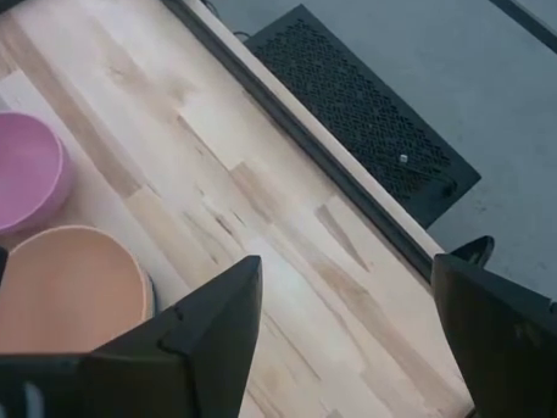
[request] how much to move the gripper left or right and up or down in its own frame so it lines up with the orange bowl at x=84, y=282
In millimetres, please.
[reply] 262 mm left / 183 mm down
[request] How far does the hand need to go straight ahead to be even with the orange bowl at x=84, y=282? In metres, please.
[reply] 0.282 m
